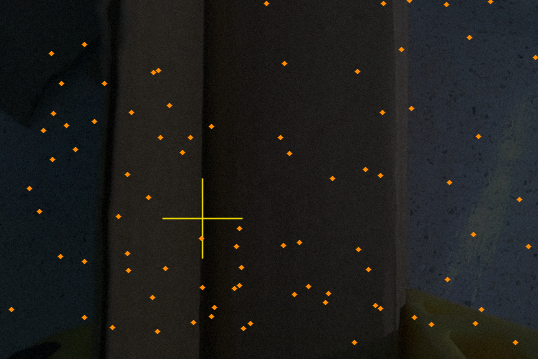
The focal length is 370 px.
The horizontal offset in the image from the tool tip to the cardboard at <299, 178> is 1 mm to the left.
